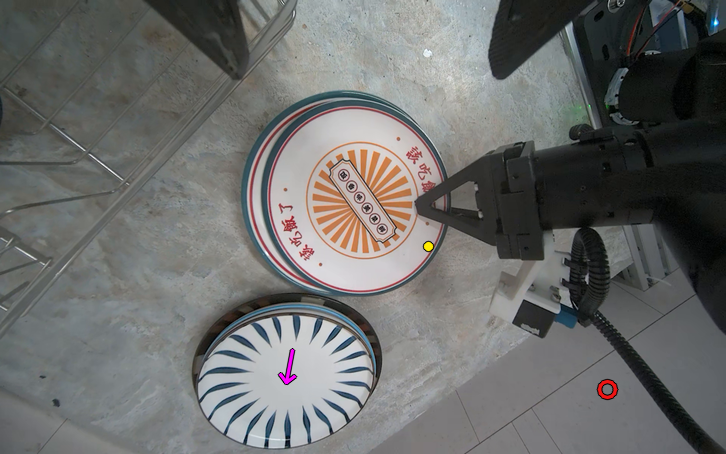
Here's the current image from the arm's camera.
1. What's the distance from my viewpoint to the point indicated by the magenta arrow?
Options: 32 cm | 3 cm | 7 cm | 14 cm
32 cm
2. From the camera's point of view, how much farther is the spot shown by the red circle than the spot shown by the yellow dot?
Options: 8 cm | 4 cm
8 cm
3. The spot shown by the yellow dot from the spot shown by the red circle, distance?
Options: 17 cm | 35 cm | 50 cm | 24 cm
35 cm
